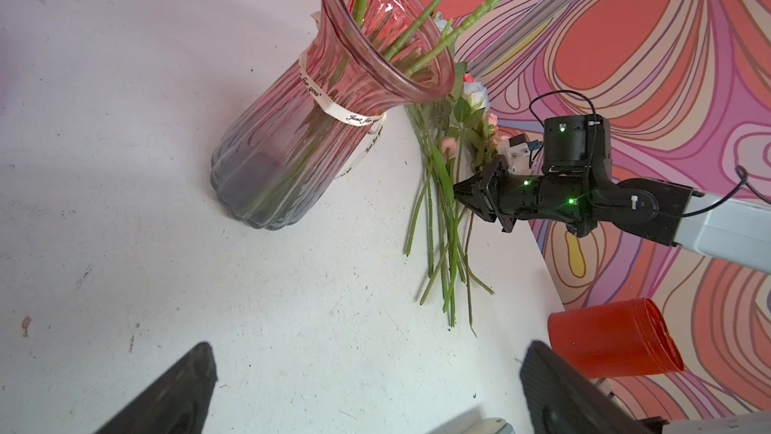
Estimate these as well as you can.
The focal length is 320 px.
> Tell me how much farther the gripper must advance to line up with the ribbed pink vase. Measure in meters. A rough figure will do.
approx. 0.16 m
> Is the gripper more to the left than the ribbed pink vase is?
no
